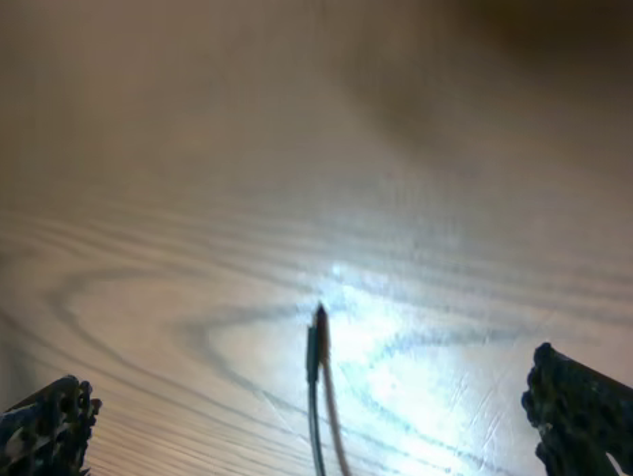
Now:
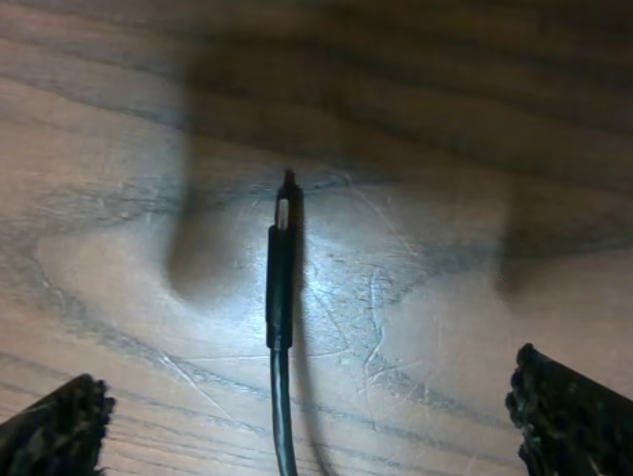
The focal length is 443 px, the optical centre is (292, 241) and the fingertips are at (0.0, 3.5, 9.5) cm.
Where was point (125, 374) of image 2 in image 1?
[240, 401]
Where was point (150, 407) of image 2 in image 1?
[251, 422]
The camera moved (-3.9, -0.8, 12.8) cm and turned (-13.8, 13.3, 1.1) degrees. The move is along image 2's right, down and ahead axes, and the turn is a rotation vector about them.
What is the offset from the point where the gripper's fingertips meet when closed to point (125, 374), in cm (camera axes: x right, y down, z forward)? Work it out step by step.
Same point in image 1: (240, 401)
Lens distortion: small
Without the rotation = (240, 401) rotated by (13.8, -13.3, -1.1) degrees = (139, 295)
Shift in y = 295 - 374 = -79 px
Pixels from centre = 295 - 241 = 54 px
Depth = (focal length * move down - pixels from centre * move ahead) / shift = (443 * (-0.8) - 54 * 12.8) / (-79) = (-354.4 - 691.2) / (-79) = -1045.6 / (-79) = 13.2 cm
Right of the camera = (x - centre x) * depth / focal length = (125 - 292) * 13.2 / 443 = -5.0 cm
Down from the camera = (y - centre y) * depth / focal length = (374 - 241) * 13.2 / 443 = 4.0 cm
From the fingertips = (right, down, depth) - fingertips = (-5.0, 4.0, 13.2) - (0.0, 3.5, 9.5) = (-5.0, 0.5, 3.7) cm
Is that point where the fingertips would close? no
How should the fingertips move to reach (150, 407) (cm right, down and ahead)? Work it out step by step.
Same point in image 1: (251, 422)
Lens distortion: small
Without the rotation = (251, 422) rotated by (13.8, -13.3, -1.1) degrees = (152, 313)
Shift in y = 313 - 407 = -94 px
Pixels from centre = 313 - 241 = 72 px
Depth = (focal length * move down - pixels from centre * move ahead) / shift = (443 * (-0.8) - 72 * 12.8) / (-94) = (-354.4 - 921.6) / (-94) = -1276 / (-94) = 13.6 cm
Right of the camera = (x - centre x) * depth / focal length = (150 - 292) * 13.6 / 443 = -4.4 cm
Down from the camera = (y - centre y) * depth / focal length = (407 - 241) * 13.6 / 443 = 5.1 cm
From the fingertips = (right, down, depth) - fingertips = (-4.4, 5.1, 13.6) - (0.0, 3.5, 9.5) = (-4.4, 1.6, 4.1) cm
Is that point where the fingertips would close? no
